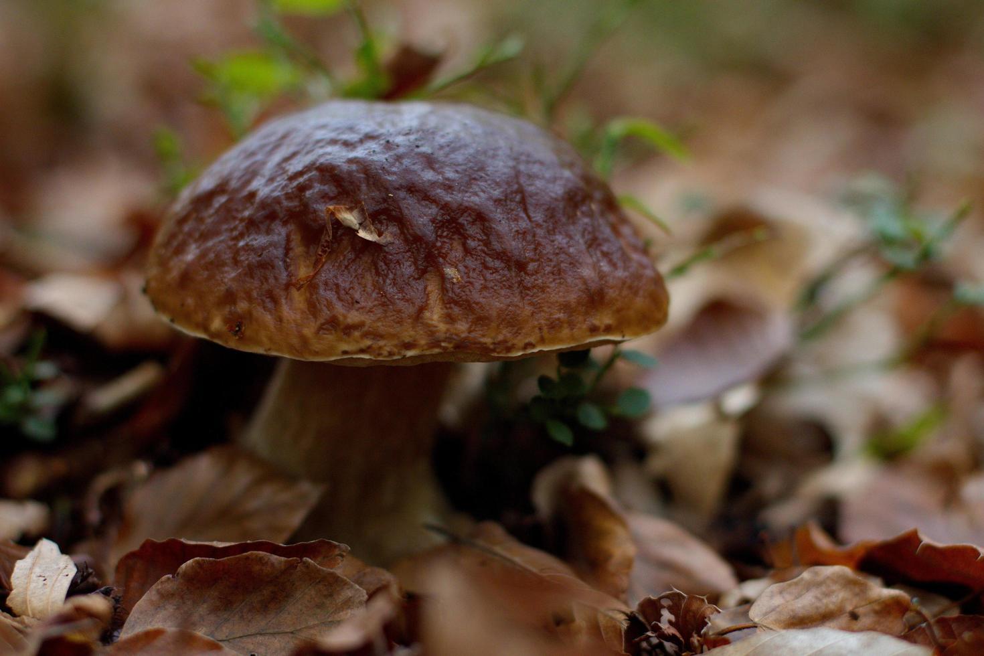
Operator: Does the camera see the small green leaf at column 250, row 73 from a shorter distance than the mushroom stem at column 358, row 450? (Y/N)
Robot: N
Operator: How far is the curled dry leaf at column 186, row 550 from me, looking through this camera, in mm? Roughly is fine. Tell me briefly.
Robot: I'd estimate 193 mm.
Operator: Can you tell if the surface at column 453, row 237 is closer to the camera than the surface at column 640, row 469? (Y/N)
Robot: Y
